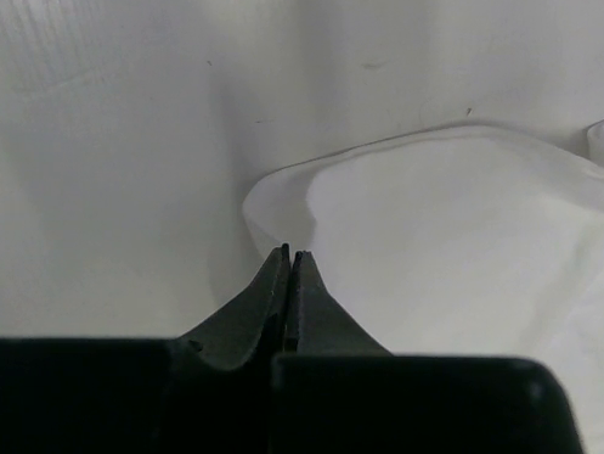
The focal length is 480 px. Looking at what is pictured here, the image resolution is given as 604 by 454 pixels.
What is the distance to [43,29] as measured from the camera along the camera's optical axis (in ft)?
0.509

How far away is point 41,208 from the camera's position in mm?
189

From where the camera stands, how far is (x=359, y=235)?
0.231 m

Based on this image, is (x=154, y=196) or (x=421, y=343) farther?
(x=421, y=343)

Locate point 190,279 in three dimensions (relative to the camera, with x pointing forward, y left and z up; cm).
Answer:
(22.3, 5.2, -2.4)

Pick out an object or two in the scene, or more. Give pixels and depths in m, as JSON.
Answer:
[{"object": "white cloth t-shirt", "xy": [474, 225], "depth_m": 0.244}]

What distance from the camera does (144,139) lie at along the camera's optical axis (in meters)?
0.183

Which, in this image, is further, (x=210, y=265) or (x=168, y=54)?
(x=210, y=265)

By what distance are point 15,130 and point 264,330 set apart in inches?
5.48

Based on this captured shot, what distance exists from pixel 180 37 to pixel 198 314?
0.131 metres

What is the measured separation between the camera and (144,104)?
0.175 meters

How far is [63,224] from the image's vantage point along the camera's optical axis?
0.639 feet

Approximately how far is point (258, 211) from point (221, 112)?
48 mm

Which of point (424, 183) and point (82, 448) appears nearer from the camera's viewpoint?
point (82, 448)

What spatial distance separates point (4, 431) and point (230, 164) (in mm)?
170

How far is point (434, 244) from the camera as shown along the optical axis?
24.5 cm

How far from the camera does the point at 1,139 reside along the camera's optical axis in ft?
0.562

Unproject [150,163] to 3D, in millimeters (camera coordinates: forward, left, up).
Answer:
(189, 60, 25)
